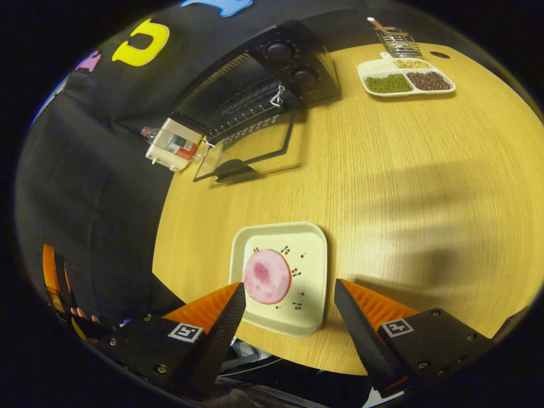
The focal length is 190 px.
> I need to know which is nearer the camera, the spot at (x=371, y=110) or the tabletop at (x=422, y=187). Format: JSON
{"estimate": "tabletop at (x=422, y=187)"}
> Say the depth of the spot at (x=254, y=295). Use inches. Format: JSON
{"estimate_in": 8.2}
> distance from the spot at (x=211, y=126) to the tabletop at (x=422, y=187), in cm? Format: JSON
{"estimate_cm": 45.2}
